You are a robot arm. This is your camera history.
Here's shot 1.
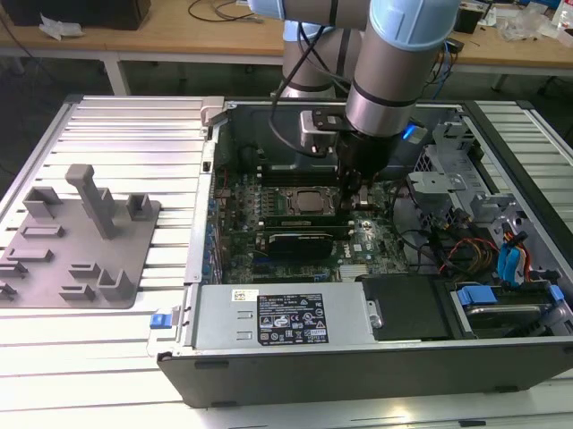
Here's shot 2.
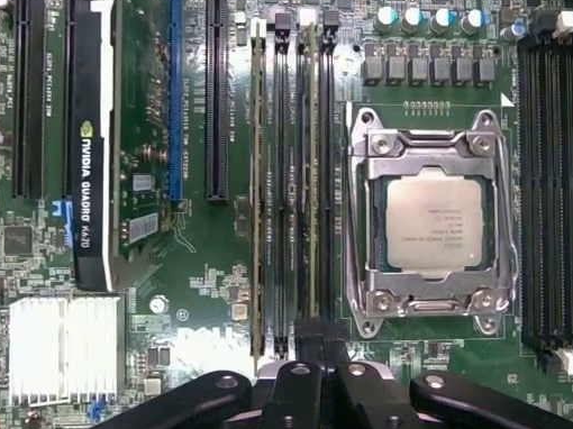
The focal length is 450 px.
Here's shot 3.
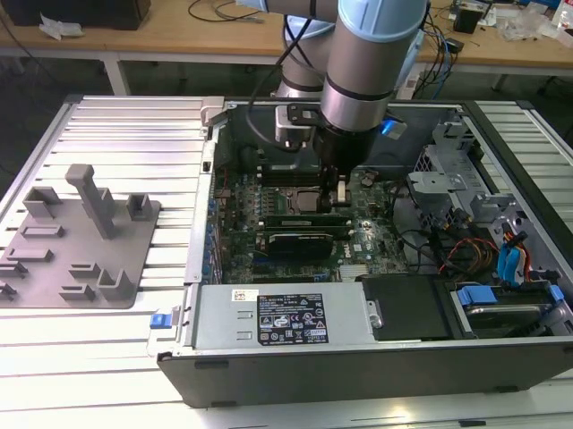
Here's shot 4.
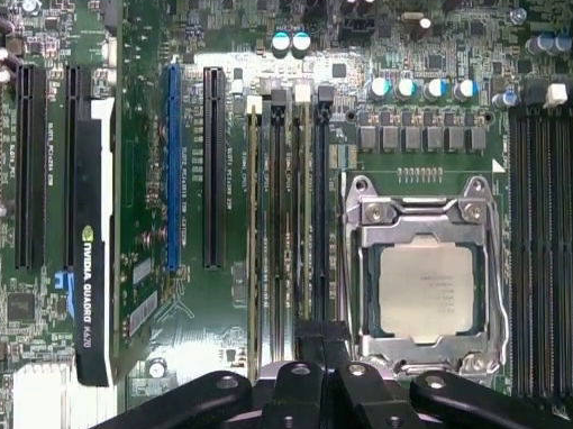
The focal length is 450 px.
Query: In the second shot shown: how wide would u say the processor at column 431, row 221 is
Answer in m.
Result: ~0.044 m
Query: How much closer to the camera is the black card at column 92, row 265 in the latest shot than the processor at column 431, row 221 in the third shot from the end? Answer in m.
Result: 0.063 m
